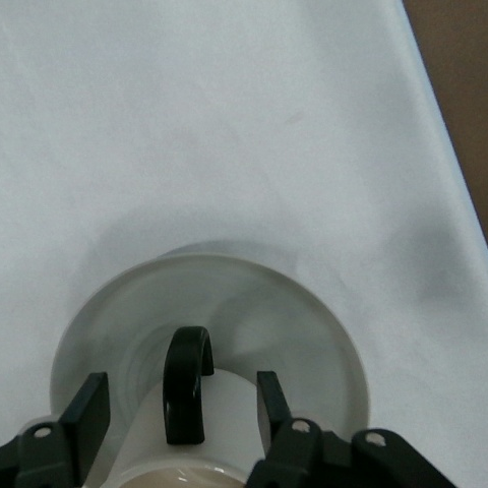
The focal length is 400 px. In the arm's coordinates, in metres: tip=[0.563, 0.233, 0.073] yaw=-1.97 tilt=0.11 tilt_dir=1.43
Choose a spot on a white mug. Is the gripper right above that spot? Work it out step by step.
White mug: at (218, 463)
Going straight down, the gripper lands at: (181, 388)
Offset right in the picture ≈ 0.016 m
Offset up in the picture ≈ -0.025 m
Picture right, in the arm's axes = (cos(yaw), sin(yaw)) = (cos(-1.97), sin(-1.97)) = (-0.389, -0.921)
Picture up, in the arm's axes = (-sin(yaw), cos(yaw)) = (0.921, -0.389)
Move = offset right · picture right + offset up · picture up = 0.016 · (-0.389, -0.921) + (-0.025) · (0.921, -0.389) = (-0.029, -0.005) m
New position = tip + move = (0.563, 0.233) + (-0.029, -0.005) = (0.534, 0.228) m
Distance to move = √((-0.029)² + (-0.005)²) = 0.029 m
Lined up (within 0.02 m)? 0.029 ≥ 0.02, so no
